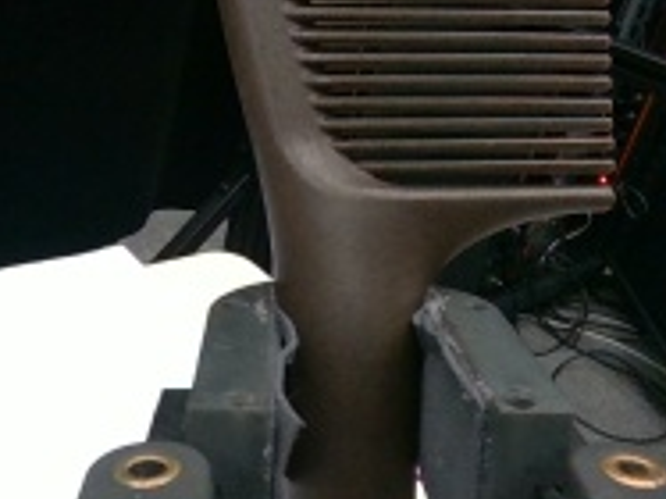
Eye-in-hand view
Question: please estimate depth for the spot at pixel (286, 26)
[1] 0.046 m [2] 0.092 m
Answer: 2

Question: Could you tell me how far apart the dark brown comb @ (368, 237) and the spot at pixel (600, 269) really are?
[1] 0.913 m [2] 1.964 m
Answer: 2

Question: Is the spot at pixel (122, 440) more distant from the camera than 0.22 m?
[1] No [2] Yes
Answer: 2

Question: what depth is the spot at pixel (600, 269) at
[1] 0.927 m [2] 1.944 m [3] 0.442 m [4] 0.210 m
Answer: 2

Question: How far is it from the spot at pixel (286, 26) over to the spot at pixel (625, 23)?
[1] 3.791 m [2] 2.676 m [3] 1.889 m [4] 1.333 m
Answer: 3

